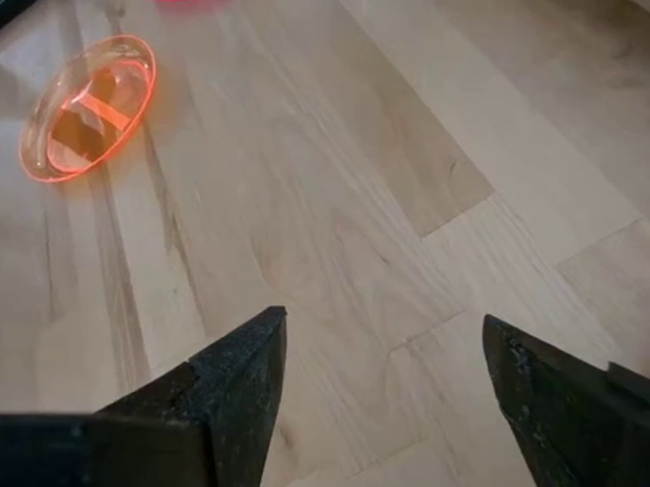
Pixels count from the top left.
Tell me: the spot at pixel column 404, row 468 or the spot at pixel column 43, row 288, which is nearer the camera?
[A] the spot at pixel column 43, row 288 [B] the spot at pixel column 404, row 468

B

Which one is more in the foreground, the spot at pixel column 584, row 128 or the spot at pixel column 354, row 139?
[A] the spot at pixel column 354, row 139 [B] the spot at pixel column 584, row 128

B

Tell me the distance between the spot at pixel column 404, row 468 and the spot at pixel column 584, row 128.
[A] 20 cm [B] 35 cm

A

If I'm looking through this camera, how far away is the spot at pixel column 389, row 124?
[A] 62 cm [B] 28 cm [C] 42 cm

B

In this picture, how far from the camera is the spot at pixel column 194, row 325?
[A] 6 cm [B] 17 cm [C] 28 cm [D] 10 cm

C

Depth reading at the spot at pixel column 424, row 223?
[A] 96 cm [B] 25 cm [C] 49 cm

B

